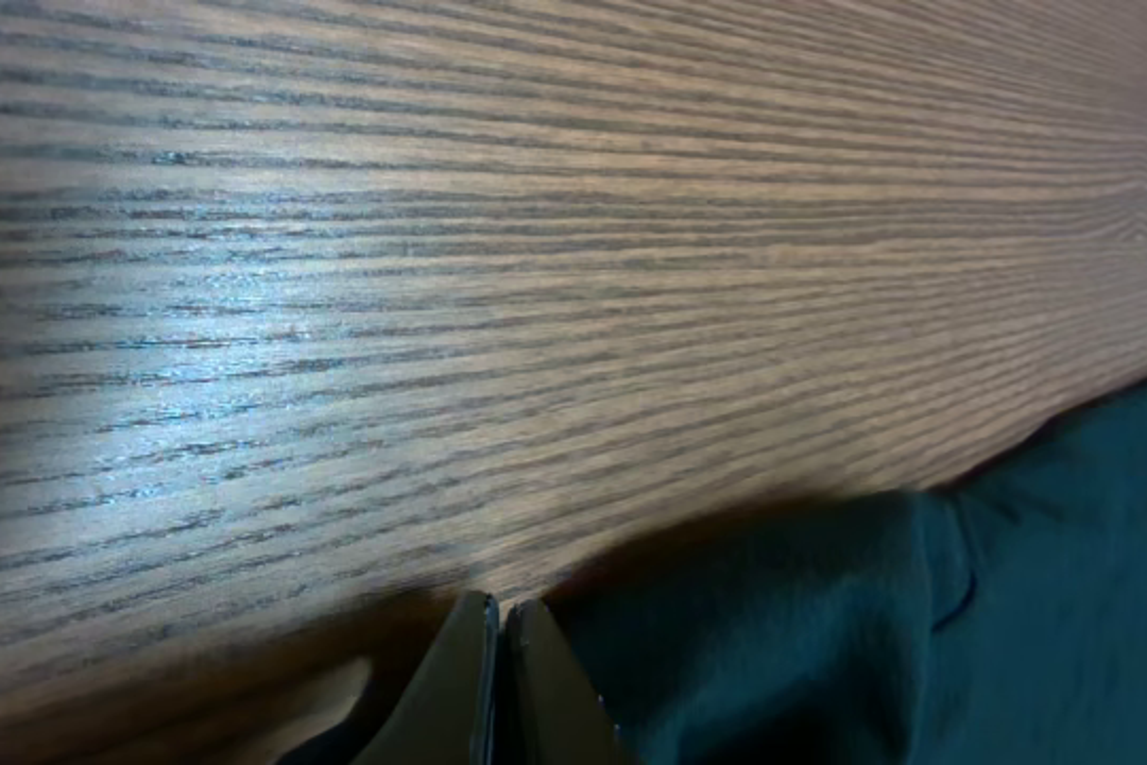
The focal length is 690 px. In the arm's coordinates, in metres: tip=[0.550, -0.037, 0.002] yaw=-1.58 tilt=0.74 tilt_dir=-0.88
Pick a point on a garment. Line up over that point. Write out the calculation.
Garment: at (920, 625)
Where the gripper would land: (466, 611)
Error right in the image: about 0.115 m
Error up in the image: about -0.022 m
Image right, in the arm's axes = (cos(yaw), sin(yaw)) = (cos(-1.58), sin(-1.58)) = (-0.009, -1.000)
Image up, in the arm's axes = (-sin(yaw), cos(yaw)) = (1.000, -0.009)
Move = error right * image right + error up * image up = 0.115 * (-0.009, -1.000) + (-0.022) * (1.000, -0.009) = (-0.023, -0.115) m
New position = tip + move = (0.550, -0.037) + (-0.023, -0.115) = (0.527, -0.152) m
Distance to move = sqrt((-0.023)^2 + (-0.115)^2) = 0.117 m
Lined up already (within 0.02 m)? 0.117 >= 0.02, so no
